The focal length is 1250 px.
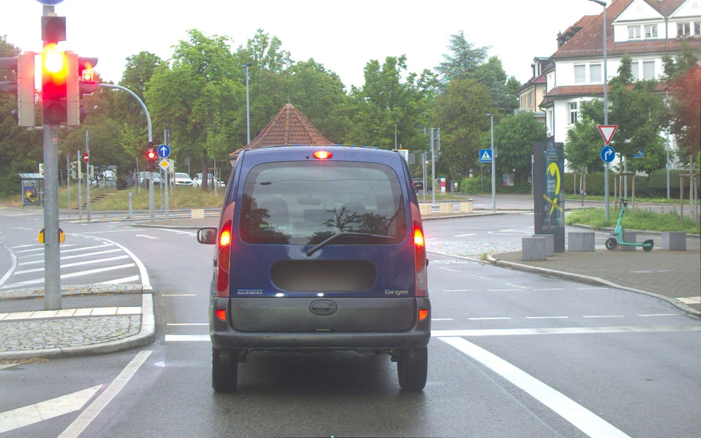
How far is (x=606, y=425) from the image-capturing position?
8308 mm

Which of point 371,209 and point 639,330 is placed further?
point 639,330

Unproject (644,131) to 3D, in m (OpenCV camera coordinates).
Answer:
(12.12, -3.36, 51.11)

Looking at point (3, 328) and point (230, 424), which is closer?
point (230, 424)

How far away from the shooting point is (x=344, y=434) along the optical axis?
8.04m

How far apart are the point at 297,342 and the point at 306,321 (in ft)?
0.52

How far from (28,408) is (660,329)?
7488 mm

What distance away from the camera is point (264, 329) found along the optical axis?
8.81 m

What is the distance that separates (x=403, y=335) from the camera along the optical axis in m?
8.81

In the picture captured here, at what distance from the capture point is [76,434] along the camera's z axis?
7.79m

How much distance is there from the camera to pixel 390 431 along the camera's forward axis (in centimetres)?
803

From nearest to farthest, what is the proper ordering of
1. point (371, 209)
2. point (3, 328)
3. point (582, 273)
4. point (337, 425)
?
1. point (337, 425)
2. point (371, 209)
3. point (3, 328)
4. point (582, 273)

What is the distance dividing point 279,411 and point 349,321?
31.1 inches

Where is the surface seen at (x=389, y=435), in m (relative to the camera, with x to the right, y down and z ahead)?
(0.27, 1.43, 8.12)

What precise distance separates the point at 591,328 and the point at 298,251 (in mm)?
6061

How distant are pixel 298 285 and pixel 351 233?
1.80 feet

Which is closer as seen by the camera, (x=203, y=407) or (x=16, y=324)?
(x=203, y=407)

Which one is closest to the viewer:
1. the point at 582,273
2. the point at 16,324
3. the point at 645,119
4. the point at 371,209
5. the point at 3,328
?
the point at 371,209

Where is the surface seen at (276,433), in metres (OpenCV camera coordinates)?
(-0.47, 1.43, 8.23)

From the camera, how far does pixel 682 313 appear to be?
15.4 metres

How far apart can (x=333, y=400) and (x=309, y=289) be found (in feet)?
2.98

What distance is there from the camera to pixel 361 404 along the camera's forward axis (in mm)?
8859

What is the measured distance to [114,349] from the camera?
1149 cm
